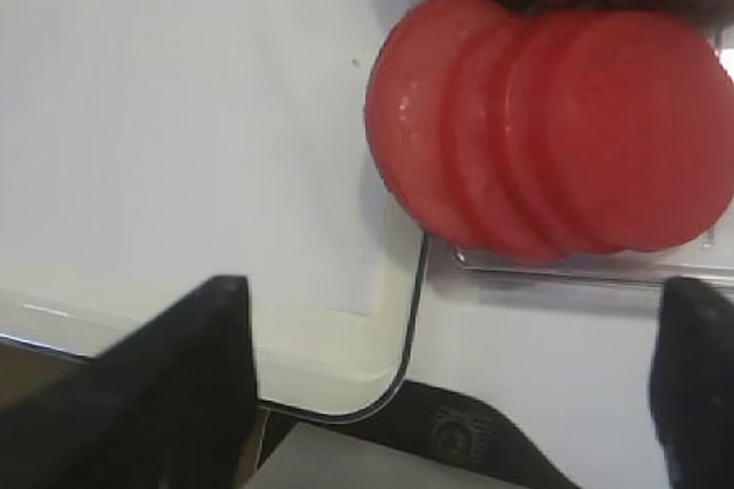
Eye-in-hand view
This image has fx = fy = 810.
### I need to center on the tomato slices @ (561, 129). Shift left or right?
I'd say right.

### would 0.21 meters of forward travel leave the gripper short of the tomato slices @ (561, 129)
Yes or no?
no

